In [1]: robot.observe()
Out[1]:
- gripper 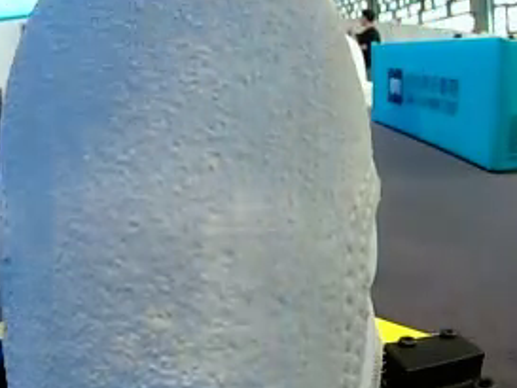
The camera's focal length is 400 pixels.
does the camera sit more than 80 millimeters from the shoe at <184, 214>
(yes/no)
No

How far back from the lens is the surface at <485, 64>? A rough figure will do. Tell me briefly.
Maybe 366 millimeters.

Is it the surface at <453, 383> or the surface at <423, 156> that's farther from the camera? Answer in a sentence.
The surface at <423, 156> is farther.

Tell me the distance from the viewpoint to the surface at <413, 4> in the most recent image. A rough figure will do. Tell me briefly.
Maybe 6066 millimeters.

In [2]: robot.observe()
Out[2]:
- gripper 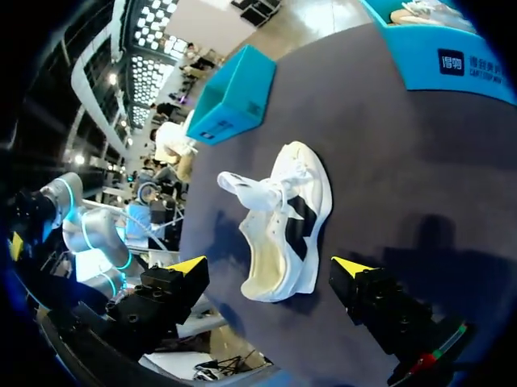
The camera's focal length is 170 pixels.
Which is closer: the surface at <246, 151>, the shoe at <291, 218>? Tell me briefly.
The shoe at <291, 218>, it seems.

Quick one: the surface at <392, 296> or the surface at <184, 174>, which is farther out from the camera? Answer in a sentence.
The surface at <184, 174> sits farther back.

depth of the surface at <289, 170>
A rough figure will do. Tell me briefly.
About 257 millimeters.

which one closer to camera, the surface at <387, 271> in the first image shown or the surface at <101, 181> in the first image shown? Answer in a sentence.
The surface at <101, 181> in the first image shown is closer.

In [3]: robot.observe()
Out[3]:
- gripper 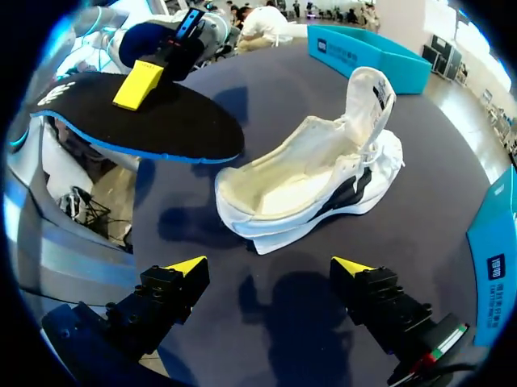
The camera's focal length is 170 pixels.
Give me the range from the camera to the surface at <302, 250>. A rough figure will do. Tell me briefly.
216 millimeters, roughly.

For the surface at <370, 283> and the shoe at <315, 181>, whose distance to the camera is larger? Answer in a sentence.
I think the shoe at <315, 181>.

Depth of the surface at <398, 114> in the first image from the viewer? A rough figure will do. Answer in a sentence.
That's 593 millimeters.

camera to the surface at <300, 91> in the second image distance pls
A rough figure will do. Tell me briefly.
About 385 millimeters.

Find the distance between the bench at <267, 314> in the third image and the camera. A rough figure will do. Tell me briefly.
About 185 millimeters.

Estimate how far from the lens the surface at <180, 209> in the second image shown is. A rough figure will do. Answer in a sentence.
The depth is 2636 millimeters.

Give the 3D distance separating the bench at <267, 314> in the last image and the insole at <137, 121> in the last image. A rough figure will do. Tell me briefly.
Around 244 millimeters, point to point.

